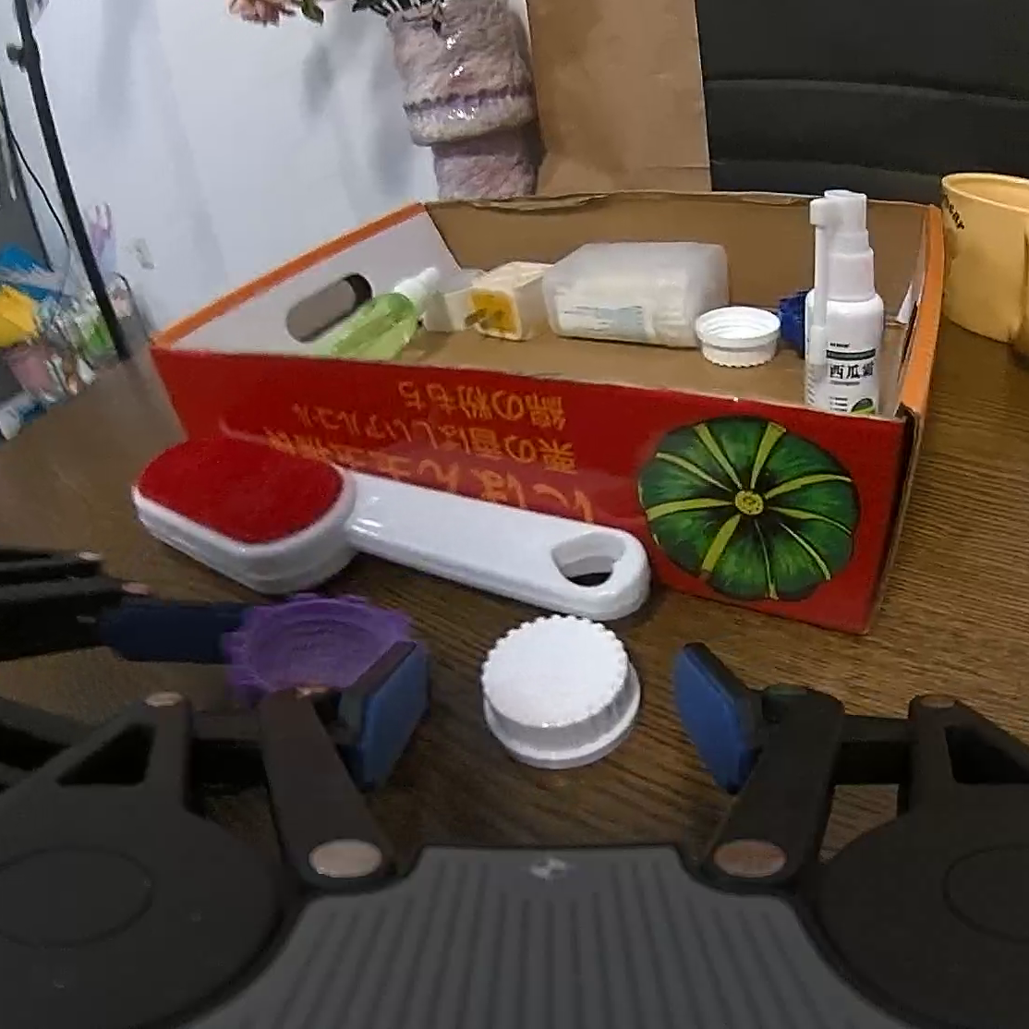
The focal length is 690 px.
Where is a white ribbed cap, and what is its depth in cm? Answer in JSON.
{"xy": [558, 694], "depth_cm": 16.3}
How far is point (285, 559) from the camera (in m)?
0.22
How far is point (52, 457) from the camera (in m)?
0.40
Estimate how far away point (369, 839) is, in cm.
5.9
